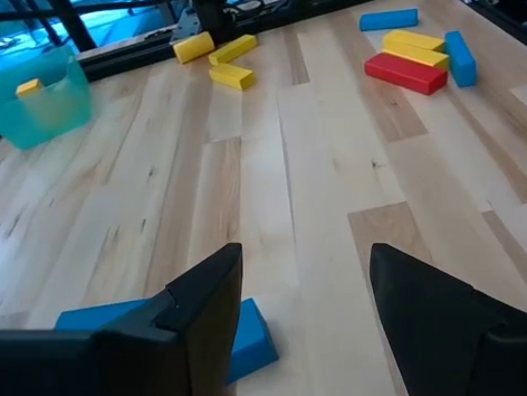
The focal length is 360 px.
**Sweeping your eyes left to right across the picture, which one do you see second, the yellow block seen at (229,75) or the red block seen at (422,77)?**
the red block

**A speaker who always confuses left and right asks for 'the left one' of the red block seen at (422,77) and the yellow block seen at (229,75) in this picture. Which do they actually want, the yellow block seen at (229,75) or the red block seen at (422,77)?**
the red block

